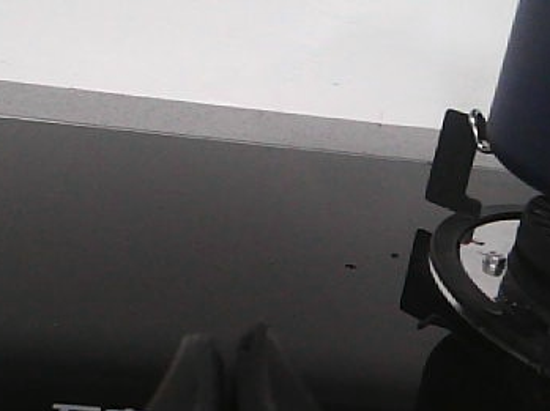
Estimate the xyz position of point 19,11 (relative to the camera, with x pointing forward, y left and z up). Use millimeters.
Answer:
(523, 176, 134)

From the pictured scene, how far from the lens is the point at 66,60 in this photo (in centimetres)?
54.1

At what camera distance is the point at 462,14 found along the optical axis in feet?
1.85

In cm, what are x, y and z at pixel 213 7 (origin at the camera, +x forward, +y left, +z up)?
(53.9, 4.3, 14.0)

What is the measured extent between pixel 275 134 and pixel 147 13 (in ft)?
0.41

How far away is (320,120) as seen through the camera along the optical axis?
1.848 ft

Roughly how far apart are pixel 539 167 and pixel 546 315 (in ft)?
0.19

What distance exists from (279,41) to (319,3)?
3.8cm

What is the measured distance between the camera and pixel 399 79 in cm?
57.9

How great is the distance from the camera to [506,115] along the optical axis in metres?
0.32

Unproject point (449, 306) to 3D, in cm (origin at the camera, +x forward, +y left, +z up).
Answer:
(33.3, -7.3, -4.2)

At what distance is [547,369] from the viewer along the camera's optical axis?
28.8 cm

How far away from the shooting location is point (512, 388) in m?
0.29

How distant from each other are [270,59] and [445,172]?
0.679ft

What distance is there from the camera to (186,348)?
0.10 m

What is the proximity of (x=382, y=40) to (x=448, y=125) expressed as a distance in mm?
198

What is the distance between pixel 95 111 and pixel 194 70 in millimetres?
85

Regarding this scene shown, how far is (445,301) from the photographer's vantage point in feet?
1.10
